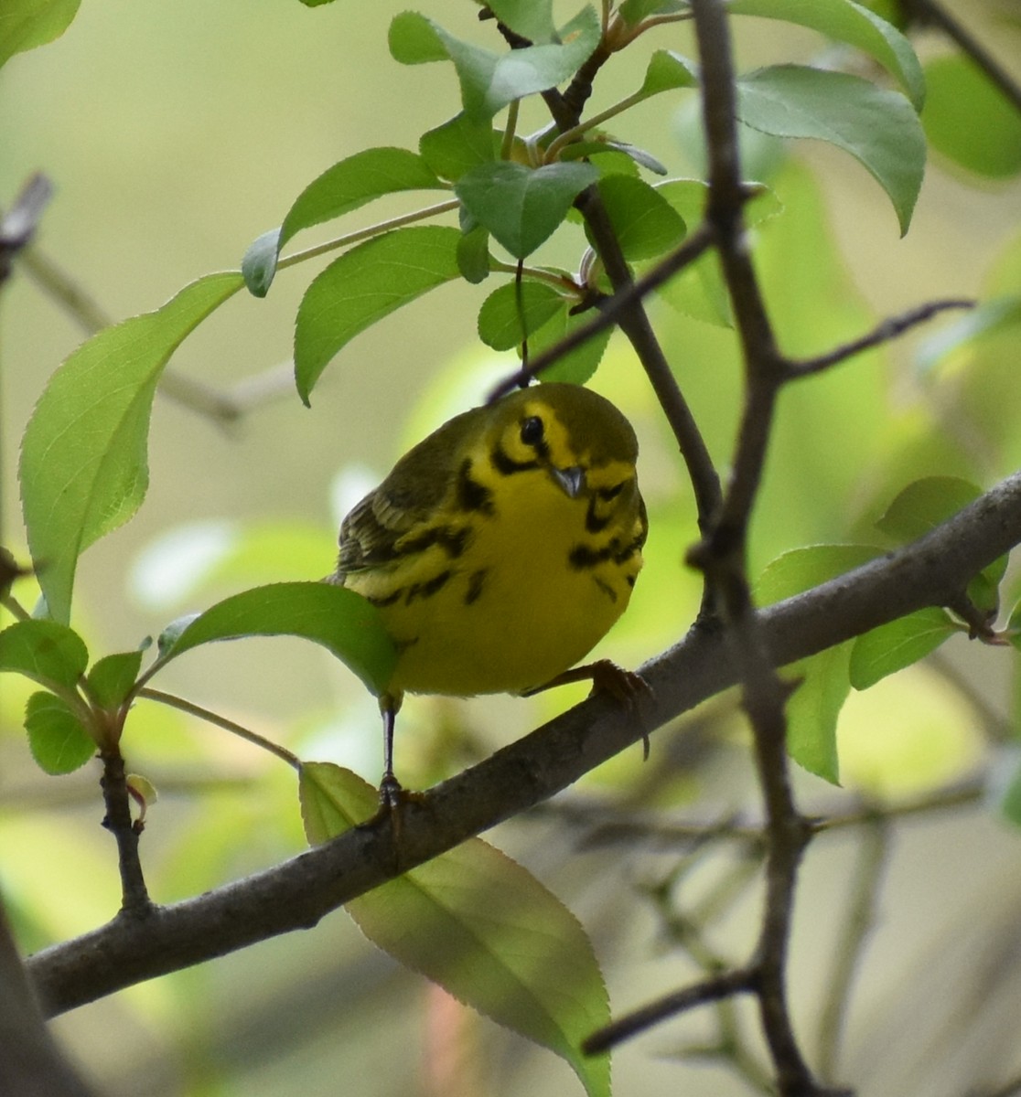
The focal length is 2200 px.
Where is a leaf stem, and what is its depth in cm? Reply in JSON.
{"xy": [369, 231], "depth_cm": 37.4}
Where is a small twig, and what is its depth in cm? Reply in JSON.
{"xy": [853, 940], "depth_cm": 46.8}
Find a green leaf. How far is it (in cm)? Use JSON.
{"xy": [100, 433], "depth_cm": 38.4}
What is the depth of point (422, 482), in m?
0.510
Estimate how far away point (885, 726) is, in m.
0.592
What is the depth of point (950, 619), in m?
0.393
